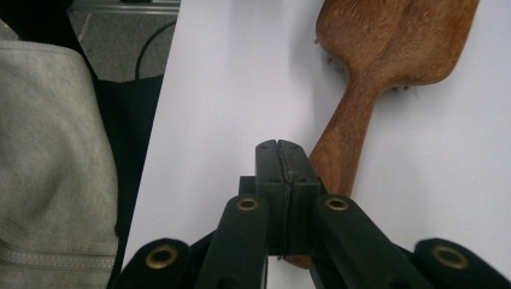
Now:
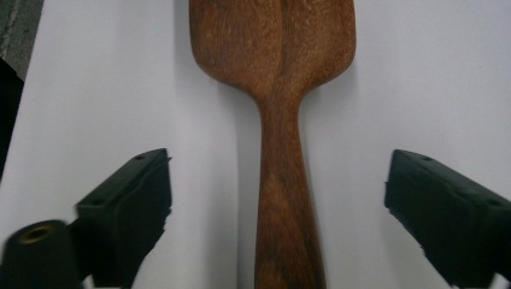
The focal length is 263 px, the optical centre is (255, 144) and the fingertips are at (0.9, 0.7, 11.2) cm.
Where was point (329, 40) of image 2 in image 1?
[432, 50]
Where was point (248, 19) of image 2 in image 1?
[372, 11]
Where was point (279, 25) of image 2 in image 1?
[394, 24]
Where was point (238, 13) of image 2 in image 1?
[365, 5]
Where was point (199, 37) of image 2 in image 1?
[327, 13]
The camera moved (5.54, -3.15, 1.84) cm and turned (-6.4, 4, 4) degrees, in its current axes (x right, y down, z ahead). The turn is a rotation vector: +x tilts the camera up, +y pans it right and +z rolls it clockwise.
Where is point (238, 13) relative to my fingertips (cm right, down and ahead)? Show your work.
Same point in image 1: (365, 5)
Lens distortion: small
With the camera's turn undone = (365, 5) rotated by (6.4, -4, -4) degrees = (340, -38)
Parallax in x = 340 - 238 = 102 px
Pixels from centre = 340 - 255 = 85 px
Depth = (focal length * move right - pixels from centre * move ahead) / parallax = (263 * 5.54 - 85 * 1.84) / 102 = (1457.02 - 156.4) / 102 = 1300.62 / 102 = 12.8 cm
Right of the camera = (x - centre x) * depth / focal length = (238 - 255) * 12.8 / 263 = -0.8 cm
Down from the camera = (y - centre y) * depth / focal length = (13 - 144) * 12.8 / 263 = -6.4 cm
From the fingertips = (right, down, depth) - fingertips = (-0.8, -6.4, 12.8) - (0.9, 0.7, 11.2) = (-1.7, -7.1, 1.6) cm
Is that point where the fingertips would close? no
